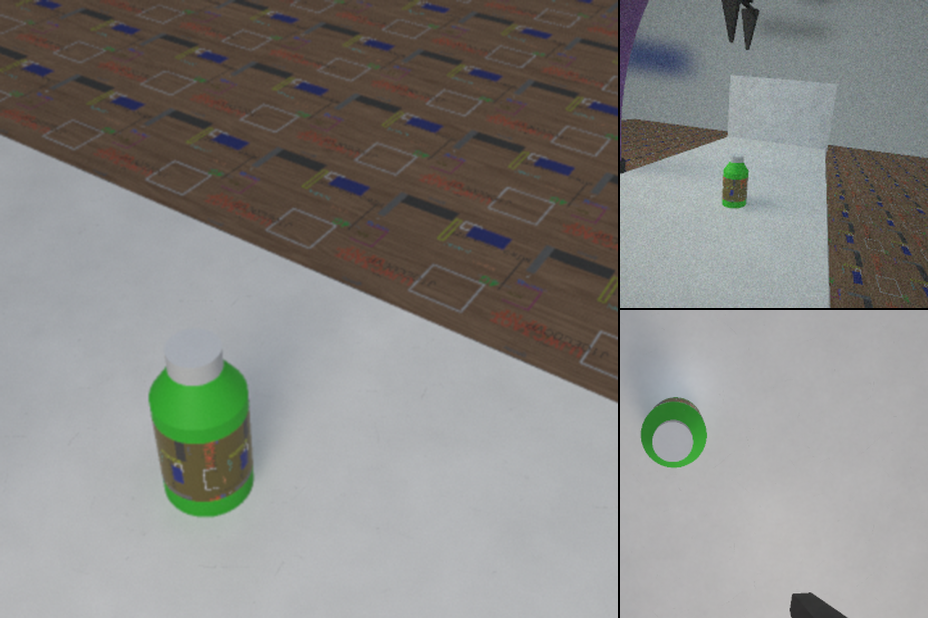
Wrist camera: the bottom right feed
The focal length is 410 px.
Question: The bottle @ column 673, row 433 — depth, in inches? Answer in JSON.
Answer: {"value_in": 11.5}

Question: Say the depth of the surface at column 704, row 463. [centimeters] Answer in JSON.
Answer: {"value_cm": 41.3}

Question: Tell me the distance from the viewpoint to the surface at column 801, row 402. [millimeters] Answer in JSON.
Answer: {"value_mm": 422}

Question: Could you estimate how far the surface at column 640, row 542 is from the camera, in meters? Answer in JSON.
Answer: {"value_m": 0.417}

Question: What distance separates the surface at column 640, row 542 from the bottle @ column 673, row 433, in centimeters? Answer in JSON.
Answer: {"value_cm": 17.8}

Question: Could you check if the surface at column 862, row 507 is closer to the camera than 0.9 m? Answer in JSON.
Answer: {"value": true}

